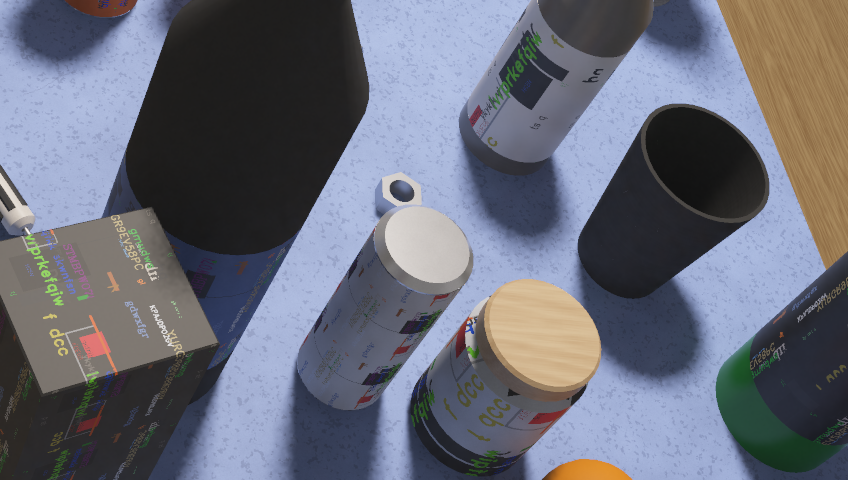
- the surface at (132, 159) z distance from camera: 24.2 inches.
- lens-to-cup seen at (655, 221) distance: 33.0 inches.
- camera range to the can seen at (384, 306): 27.5 inches.
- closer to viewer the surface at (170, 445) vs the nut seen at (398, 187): The surface at (170, 445).
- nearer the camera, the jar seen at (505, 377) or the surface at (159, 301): The surface at (159, 301).
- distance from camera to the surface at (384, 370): 29.3 inches.
